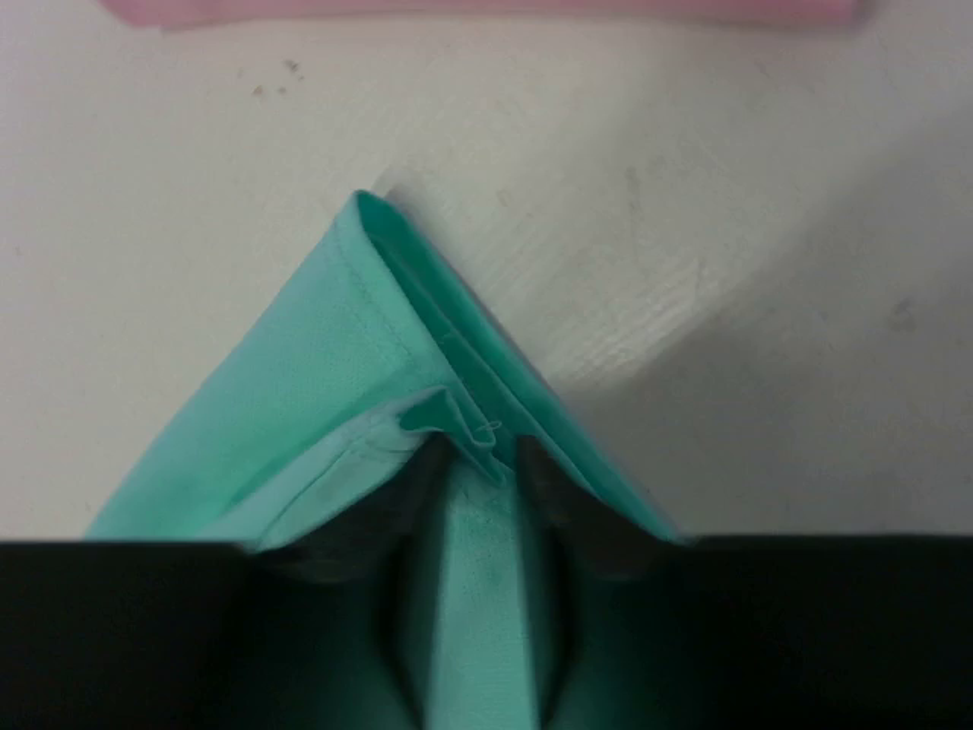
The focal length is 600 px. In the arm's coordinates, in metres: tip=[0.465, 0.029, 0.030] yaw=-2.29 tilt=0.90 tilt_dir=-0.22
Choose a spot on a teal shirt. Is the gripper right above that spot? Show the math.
Teal shirt: at (304, 411)
Going straight down, the gripper lands at: (494, 429)
Gap right in the image ≈ -0.074 m
Gap up in the image ≈ -0.002 m
Image right, in the arm's axes = (cos(yaw), sin(yaw)) = (cos(-2.29), sin(-2.29)) = (-0.659, -0.752)
Image up, in the arm's axes = (-sin(yaw), cos(yaw)) = (0.752, -0.659)
Move = gap right * image right + gap up * image up = -0.074 * (-0.659, -0.752) + (-0.002) * (0.752, -0.659) = (0.047, 0.057) m
Target = tip + move = (0.465, 0.029) + (0.047, 0.057) = (0.512, 0.086) m
Distance to move = sqrt(0.047^2 + 0.057^2) = 0.074 m
Lined up (within 0.02 m)? 0.074 >= 0.02, so no
